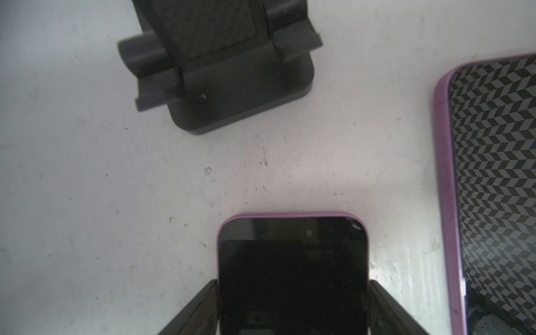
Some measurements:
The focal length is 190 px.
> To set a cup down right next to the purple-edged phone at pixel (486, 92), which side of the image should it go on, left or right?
Right.
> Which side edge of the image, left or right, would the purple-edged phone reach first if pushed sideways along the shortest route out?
Right.
